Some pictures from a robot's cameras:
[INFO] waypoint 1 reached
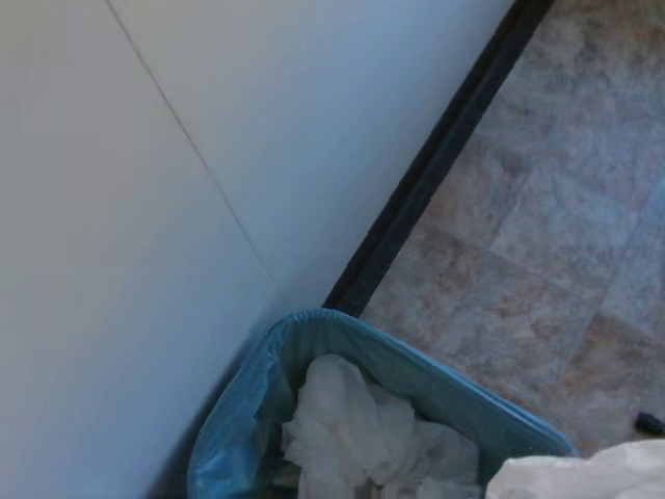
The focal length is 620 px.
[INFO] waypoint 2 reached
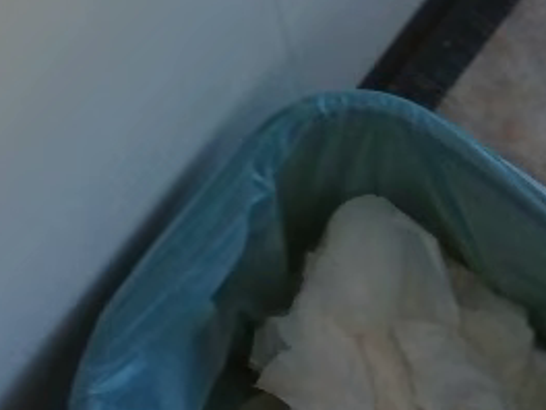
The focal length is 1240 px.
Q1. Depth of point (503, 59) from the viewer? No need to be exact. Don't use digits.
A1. One hundred two centimetres

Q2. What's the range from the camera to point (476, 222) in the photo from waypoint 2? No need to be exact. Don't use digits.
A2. Seventy-three centimetres

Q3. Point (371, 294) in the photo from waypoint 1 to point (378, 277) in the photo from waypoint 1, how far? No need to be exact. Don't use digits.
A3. Three centimetres

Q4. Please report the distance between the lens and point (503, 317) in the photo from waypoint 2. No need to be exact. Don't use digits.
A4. Eighty centimetres

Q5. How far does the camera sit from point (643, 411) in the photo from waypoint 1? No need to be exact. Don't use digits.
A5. One hundred one centimetres

